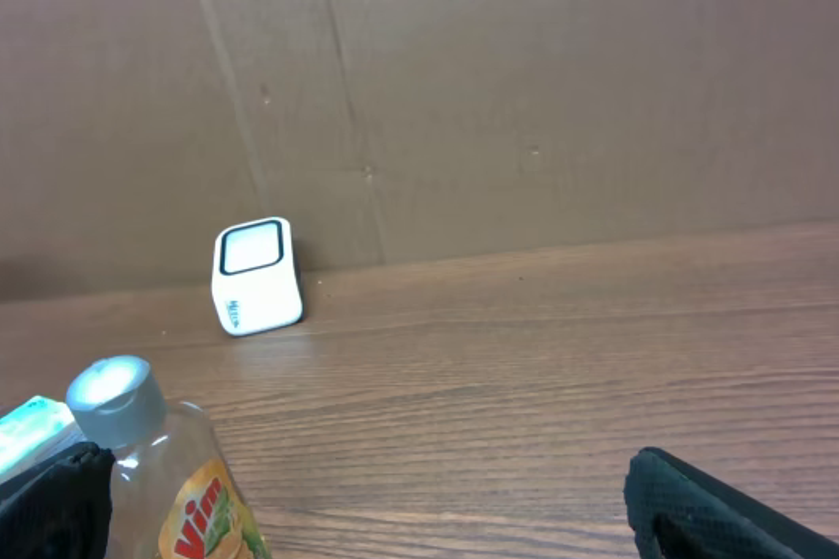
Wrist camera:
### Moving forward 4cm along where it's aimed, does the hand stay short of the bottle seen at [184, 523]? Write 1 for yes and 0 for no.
1

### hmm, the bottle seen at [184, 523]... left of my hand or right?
left

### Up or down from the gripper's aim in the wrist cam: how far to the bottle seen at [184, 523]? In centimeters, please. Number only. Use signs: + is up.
-10.4

